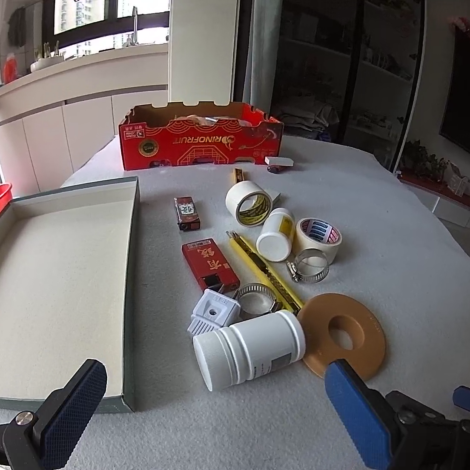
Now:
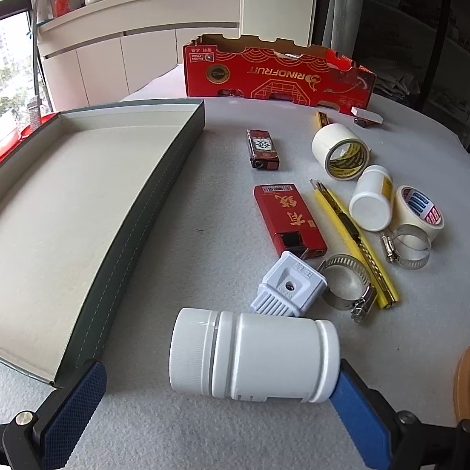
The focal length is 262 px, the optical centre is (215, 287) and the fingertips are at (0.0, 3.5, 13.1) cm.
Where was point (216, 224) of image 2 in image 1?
[156, 278]
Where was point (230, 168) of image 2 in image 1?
[163, 233]
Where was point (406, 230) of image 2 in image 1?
[307, 254]
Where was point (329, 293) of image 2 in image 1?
[244, 312]
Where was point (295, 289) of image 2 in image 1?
[216, 313]
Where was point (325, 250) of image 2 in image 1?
[238, 283]
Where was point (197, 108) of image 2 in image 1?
[132, 187]
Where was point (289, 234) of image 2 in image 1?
[210, 277]
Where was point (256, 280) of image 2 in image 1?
[189, 313]
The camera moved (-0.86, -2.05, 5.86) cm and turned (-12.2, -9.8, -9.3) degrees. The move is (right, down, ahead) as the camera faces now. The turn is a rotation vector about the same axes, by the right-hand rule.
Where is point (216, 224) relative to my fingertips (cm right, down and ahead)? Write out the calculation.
Match in image 1: (156, 278)
Lens distortion: small
With the camera's turn undone = (156, 278) rotated by (12.2, 9.8, 9.3) degrees = (207, 216)
Parallax in x = 207 − 216 = -9 px, too small to triangulate
Estimated depth ≈ 17.8 cm
Right of the camera = (x − centre x) × depth ÷ focal length = (216 − 215) × 17.8 ÷ 262 = 0.1 cm
Down from the camera = (y − centre y) × depth ÷ focal length = (224 − 287) × 17.8 ÷ 262 = -4.3 cm
Offset = (right, down, depth) − fingertips = (0.1, -4.3, 17.8) − (0.0, 3.5, 13.1) = (0.1, -7.8, 4.7) cm
Between the fingers? no
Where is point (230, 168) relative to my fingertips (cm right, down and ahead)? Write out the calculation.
Match in image 1: (163, 233)
Lens distortion: small
With the camera's turn undone = (163, 233) rotated by (12.2, 9.8, 9.3) degrees = (221, 168)
Parallax in x = 221 − 230 = -9 px, too small to triangulate
Estimated depth ≈ 21.4 cm
Right of the camera ≈ 1.3 cm
Down from the camera ≈ -10.5 cm
Offset = (right, down, depth) − fingertips = (1.3, -10.5, 21.4) − (0.0, 3.5, 13.1) = (1.3, -14.0, 8.3) cm
Between the fingers? no
